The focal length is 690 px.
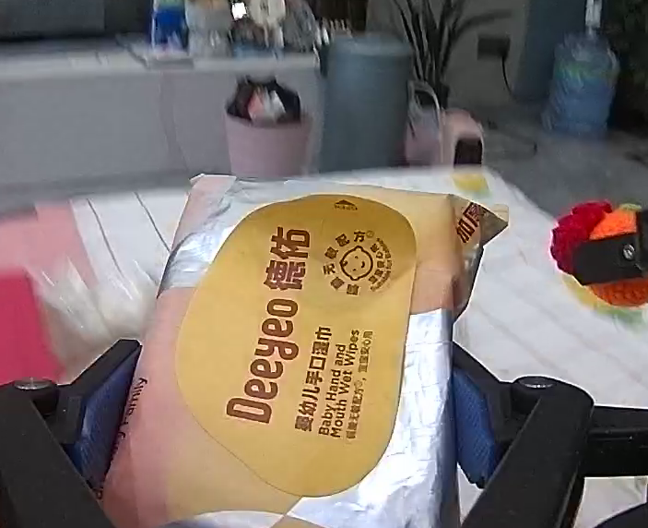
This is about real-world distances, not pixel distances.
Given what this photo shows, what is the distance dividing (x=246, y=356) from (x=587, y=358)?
1.322 ft

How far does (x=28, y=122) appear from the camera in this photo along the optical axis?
158.5 centimetres

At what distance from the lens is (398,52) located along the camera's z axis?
1736 millimetres

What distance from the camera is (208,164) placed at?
1.867m

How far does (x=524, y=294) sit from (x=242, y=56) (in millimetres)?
1484

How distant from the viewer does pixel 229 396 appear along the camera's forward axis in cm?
11.6

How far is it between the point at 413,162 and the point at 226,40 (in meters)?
0.642

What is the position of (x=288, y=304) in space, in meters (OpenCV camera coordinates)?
(-0.007, 0.008, 0.129)

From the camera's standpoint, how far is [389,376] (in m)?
0.120

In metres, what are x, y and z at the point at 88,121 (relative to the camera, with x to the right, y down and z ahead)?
(-0.600, -0.357, 1.660)

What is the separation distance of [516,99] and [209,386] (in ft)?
9.018

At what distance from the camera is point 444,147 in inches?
67.57

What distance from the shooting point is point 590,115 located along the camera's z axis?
8.263ft

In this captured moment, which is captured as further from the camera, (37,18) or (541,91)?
(541,91)

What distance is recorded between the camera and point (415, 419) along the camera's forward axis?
113 mm

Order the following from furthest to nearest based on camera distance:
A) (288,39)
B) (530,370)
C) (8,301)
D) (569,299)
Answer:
(288,39)
(569,299)
(530,370)
(8,301)

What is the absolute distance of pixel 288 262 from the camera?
0.444ft

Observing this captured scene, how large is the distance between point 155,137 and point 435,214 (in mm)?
1714

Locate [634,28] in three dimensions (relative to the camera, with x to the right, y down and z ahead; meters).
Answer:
(1.296, -0.936, 2.513)

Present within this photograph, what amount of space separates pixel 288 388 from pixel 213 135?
5.852 feet

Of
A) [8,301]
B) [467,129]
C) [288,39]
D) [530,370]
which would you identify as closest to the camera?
[8,301]

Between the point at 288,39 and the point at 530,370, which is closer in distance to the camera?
the point at 530,370

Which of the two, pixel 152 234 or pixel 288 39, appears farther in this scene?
pixel 288 39
